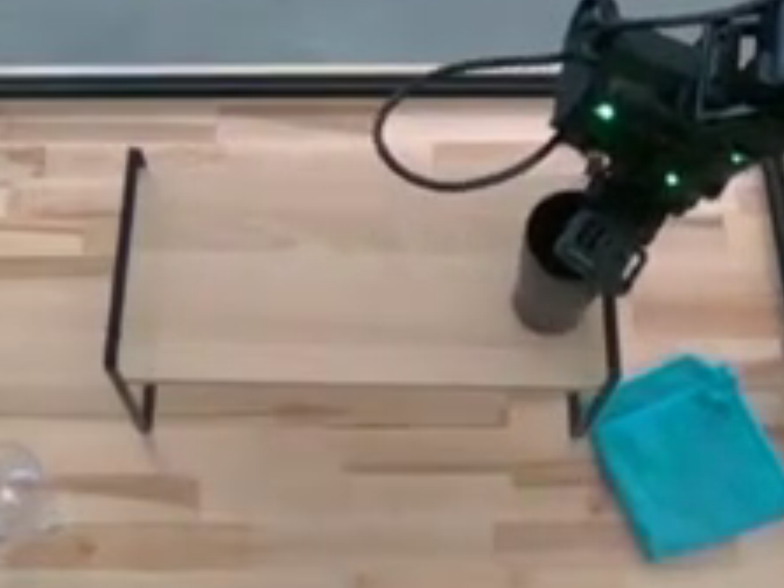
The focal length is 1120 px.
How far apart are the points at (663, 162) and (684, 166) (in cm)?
1.7
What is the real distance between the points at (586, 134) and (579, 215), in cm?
5.6
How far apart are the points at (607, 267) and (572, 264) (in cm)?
2.4
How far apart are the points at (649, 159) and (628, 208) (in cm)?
4.0
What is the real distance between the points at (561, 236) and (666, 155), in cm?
8.2
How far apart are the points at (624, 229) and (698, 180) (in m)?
0.058
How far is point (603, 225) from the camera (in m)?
0.721
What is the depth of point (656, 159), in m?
0.704
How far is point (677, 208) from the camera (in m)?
0.735
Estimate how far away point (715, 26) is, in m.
0.633
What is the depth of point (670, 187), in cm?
71.3
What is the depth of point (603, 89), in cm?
62.7
